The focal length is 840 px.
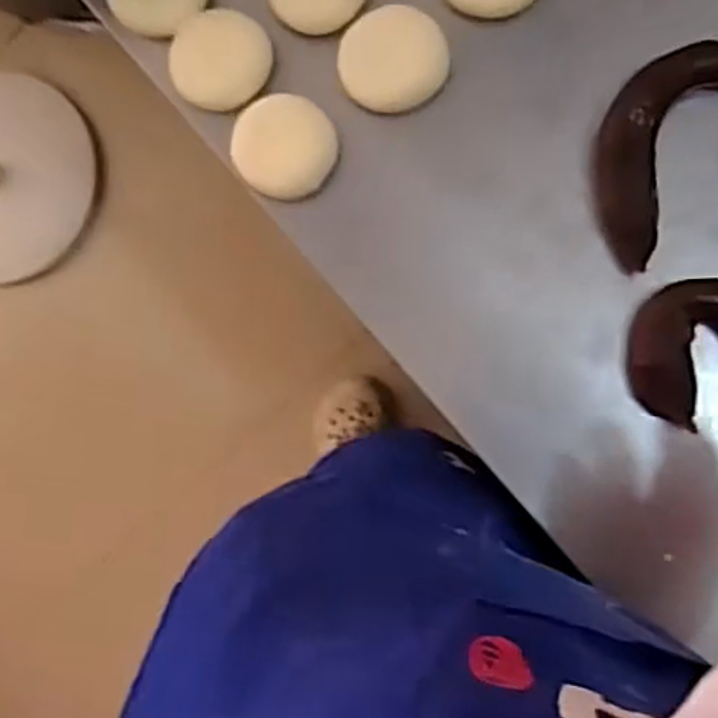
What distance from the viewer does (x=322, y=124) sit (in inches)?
20.49

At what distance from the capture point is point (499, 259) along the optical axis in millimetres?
533

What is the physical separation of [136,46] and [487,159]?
0.804ft

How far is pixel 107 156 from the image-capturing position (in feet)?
4.340

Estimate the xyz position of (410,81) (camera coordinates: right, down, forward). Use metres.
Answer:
(0.031, -0.169, 0.516)

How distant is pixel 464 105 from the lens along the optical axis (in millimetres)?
527

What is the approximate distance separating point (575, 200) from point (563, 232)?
20 mm

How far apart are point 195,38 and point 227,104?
0.146ft

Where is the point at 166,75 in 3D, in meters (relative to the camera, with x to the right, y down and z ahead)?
(-0.128, -0.190, 0.556)

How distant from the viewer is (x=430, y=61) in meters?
0.516

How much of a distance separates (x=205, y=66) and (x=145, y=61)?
49 millimetres

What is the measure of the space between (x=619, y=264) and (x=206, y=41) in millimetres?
292

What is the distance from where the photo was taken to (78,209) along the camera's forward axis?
1.351 m

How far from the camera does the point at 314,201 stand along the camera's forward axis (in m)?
0.540

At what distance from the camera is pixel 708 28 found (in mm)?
504

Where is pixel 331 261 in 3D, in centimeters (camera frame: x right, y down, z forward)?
(-1.8, -6.4, 54.5)

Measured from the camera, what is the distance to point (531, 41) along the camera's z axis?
0.513 meters

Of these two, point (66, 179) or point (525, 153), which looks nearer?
point (525, 153)

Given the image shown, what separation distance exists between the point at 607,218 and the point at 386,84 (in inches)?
6.07

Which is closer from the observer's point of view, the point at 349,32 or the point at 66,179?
the point at 349,32

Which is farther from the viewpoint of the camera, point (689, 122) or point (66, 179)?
point (66, 179)
